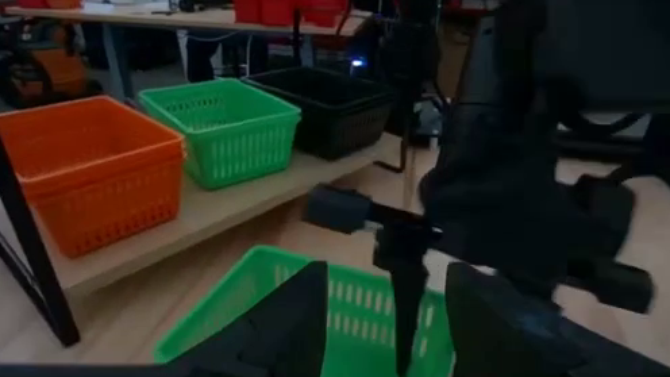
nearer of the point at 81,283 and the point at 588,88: point at 588,88
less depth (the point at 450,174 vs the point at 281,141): point at 450,174
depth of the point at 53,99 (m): 3.35
